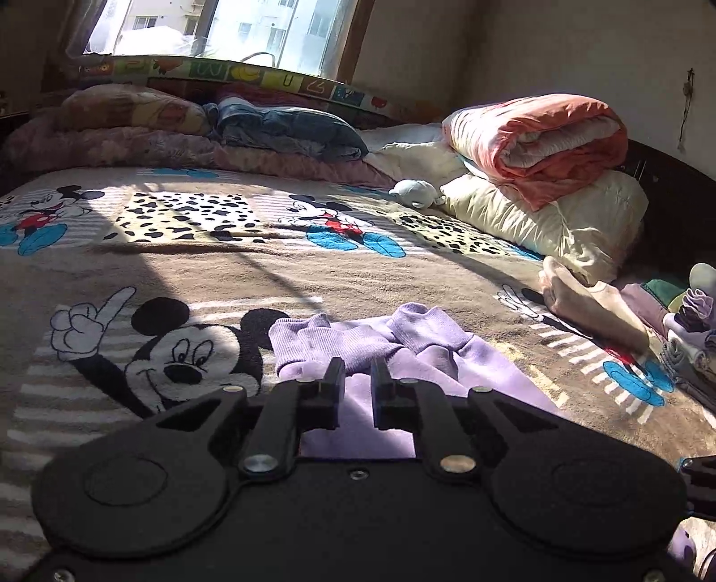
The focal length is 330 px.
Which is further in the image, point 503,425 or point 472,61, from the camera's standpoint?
point 472,61

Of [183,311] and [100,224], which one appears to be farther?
[100,224]

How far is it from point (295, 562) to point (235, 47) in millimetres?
1732

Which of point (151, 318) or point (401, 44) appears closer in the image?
point (151, 318)

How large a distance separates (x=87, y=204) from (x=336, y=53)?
4.613ft

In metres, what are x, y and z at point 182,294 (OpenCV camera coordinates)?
(-0.171, 0.006, 0.291)

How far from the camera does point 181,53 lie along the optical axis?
1.069 m

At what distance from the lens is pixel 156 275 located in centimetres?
31.2

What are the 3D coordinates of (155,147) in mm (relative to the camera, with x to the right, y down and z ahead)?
(-631, -436, 825)

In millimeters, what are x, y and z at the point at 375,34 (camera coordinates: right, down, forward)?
(79, -1322, 1376)

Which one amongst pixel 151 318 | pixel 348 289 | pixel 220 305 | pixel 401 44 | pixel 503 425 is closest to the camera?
pixel 503 425

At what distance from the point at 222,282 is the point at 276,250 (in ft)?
0.356

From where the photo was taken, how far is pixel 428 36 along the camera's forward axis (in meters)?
1.500

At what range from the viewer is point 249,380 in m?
0.218

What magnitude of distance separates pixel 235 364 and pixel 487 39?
204.4cm

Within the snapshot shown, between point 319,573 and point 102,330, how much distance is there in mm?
281

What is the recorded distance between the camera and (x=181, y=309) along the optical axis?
27.2 centimetres

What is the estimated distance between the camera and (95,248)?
0.331 metres

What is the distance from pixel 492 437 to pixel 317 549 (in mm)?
48

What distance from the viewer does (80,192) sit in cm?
51.3

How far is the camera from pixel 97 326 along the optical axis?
0.222 meters

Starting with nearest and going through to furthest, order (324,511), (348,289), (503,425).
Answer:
(324,511), (503,425), (348,289)

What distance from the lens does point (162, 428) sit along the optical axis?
0.222 feet
